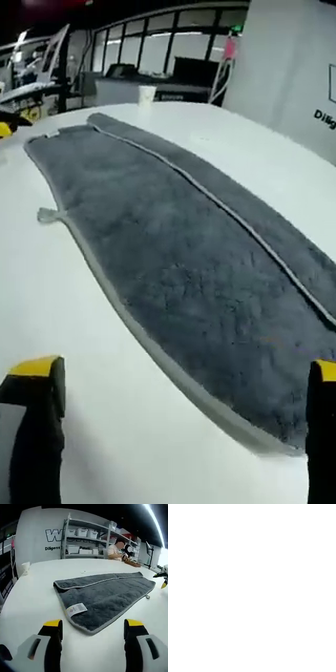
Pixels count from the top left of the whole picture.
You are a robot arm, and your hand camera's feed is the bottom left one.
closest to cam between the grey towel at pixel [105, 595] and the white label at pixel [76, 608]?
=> That would be the white label.
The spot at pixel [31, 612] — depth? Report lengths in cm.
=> Looks like 17.9 centimetres.
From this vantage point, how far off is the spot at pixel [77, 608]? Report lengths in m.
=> About 0.193 metres.
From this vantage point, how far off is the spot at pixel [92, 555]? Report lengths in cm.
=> Estimated at 235.2 centimetres.
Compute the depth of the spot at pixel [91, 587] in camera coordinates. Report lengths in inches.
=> 12.3 inches.
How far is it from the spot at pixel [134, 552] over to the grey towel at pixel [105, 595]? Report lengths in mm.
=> Best guess: 4587 millimetres.
